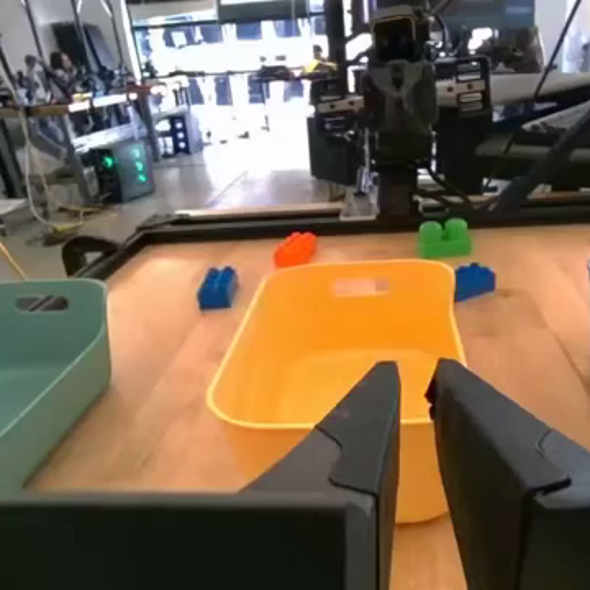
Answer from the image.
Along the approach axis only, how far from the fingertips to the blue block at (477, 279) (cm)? 41.6 centimetres.
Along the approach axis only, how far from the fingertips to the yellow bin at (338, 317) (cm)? 30.3 centimetres.
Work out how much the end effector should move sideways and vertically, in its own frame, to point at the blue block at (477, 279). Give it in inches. 4.0 inches right / 4.3 inches down.
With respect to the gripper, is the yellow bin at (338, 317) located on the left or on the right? Left.
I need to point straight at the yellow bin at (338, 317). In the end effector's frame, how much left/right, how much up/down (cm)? 3.4 centimetres left / 10.4 centimetres down.
